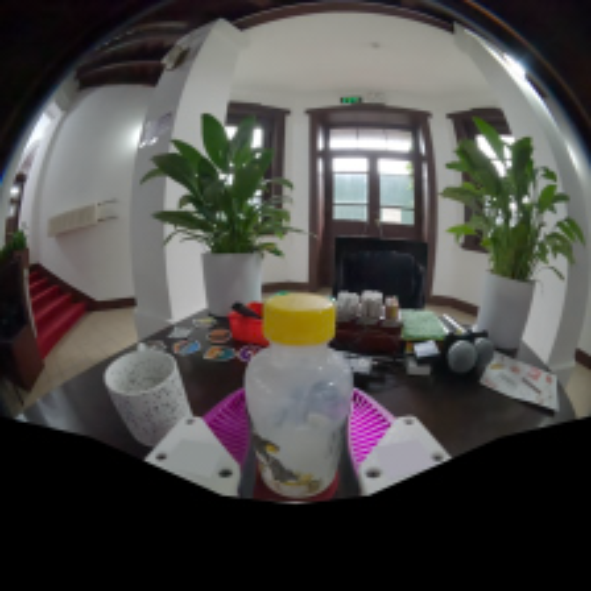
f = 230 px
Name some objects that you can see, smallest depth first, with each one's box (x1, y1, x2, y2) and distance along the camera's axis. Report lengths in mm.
1. white speckled cup: [106, 351, 193, 446]; 229 mm
2. round sticker: [203, 346, 235, 361]; 389 mm
3. round sticker: [237, 346, 261, 364]; 394 mm
4. green cloth: [401, 309, 446, 340]; 398 mm
5. red plastic container: [230, 301, 269, 346]; 413 mm
6. round sticker: [208, 330, 232, 343]; 451 mm
7. potted green plant: [140, 113, 303, 317]; 462 mm

